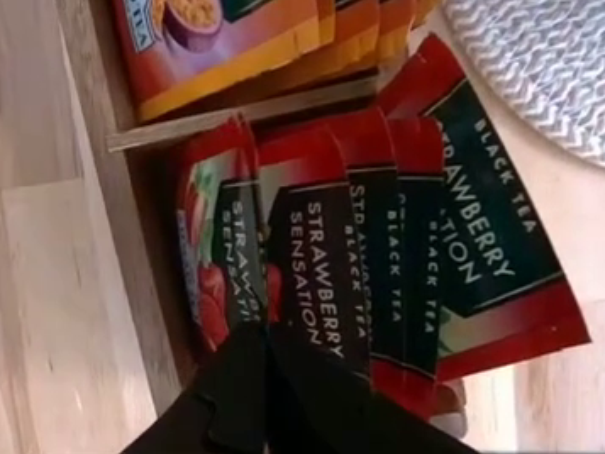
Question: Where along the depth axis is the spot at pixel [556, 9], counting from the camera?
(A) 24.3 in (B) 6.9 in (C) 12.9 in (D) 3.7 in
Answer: B

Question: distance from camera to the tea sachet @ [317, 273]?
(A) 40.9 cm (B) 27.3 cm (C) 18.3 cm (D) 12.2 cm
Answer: D

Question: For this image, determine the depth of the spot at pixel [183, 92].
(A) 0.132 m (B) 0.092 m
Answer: A

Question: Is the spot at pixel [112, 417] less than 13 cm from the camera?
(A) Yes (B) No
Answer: B

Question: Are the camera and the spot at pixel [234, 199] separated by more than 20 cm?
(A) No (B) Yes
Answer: A

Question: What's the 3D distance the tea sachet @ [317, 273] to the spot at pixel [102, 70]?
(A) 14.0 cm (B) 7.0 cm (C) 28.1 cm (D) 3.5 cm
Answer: B

